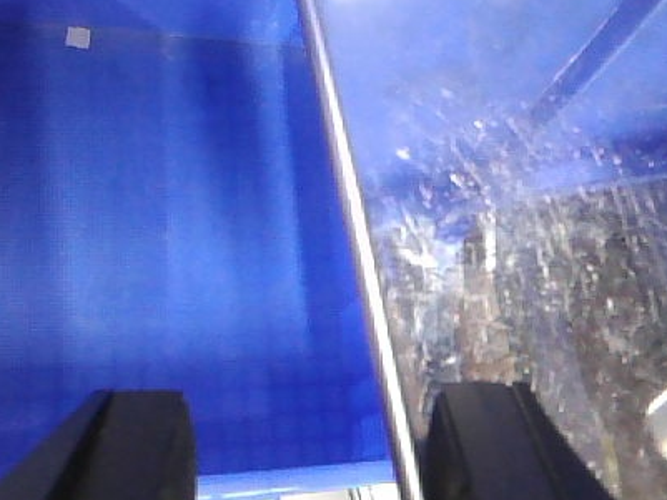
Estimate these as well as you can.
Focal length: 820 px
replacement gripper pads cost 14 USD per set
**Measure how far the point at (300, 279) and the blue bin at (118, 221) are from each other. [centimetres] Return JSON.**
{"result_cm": 15.9}

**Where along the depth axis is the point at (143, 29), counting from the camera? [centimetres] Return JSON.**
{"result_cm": 73.0}

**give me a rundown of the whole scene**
The view is mostly blue, with a smooth blue surface on the left that has a small pale square near its top. A thin, light-coloured edge runs from top to bottom near the middle, and to its right is a clear, shiny, scuffed-looking area with blue and brownish grey behind it. Two dark gripper fingers show at the bottom.

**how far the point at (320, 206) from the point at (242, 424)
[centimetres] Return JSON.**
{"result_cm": 19.6}

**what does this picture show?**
A wrist-camera view of two dark gripper fingers in front of a blue bin-like interior, with a shiny transparent area on the right.

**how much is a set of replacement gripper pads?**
A set costs 14 USD.

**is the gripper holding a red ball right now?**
No, no red ball in view.

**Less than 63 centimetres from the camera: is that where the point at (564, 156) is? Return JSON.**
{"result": true}

